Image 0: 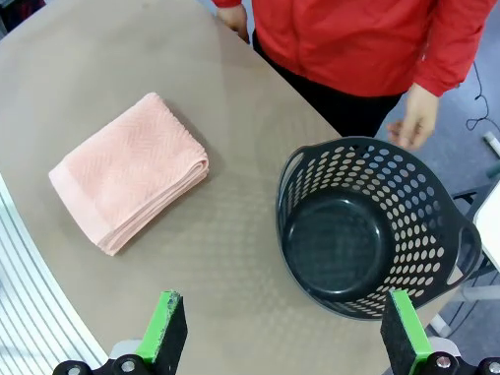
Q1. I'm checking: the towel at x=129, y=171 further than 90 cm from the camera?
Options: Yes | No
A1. No

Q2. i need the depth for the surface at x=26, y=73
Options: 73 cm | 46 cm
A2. 73 cm

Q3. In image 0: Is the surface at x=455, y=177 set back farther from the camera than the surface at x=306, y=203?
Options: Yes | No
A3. Yes

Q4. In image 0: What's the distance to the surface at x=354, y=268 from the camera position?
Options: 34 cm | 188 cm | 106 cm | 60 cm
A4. 60 cm

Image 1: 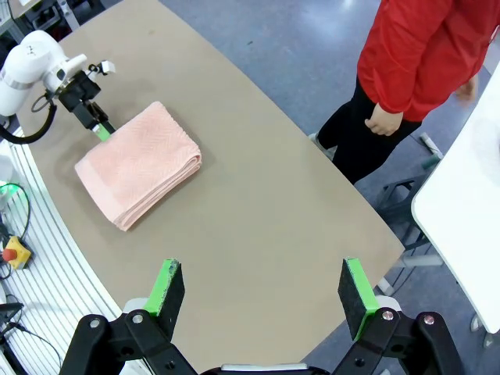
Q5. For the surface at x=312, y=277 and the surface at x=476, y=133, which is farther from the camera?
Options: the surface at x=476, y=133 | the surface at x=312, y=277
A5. the surface at x=476, y=133

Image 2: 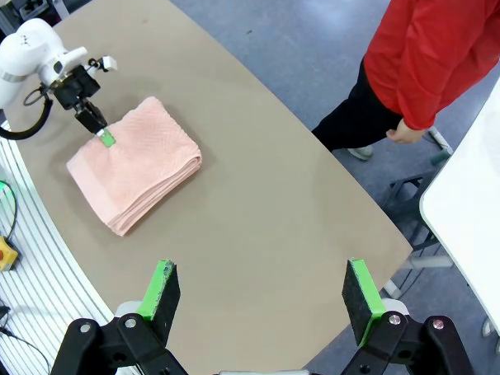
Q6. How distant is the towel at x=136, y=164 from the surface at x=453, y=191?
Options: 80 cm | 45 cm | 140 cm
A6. 80 cm

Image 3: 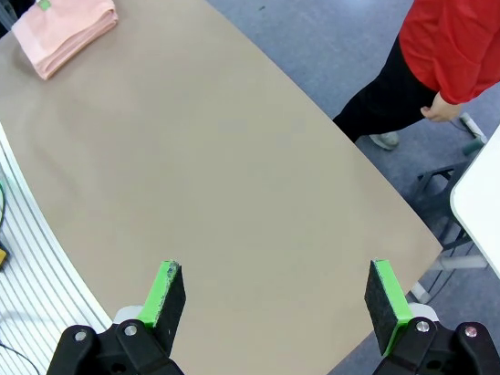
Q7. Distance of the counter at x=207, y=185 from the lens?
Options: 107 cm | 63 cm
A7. 63 cm

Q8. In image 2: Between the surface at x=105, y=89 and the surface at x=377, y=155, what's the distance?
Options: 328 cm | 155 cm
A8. 155 cm

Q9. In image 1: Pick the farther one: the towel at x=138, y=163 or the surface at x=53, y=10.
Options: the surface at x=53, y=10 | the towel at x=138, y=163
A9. the surface at x=53, y=10

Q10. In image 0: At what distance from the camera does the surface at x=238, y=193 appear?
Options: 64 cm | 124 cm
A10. 64 cm

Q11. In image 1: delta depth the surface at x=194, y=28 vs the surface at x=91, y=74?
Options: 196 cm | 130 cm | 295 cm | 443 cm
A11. 130 cm

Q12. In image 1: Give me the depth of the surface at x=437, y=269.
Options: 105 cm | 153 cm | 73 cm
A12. 153 cm

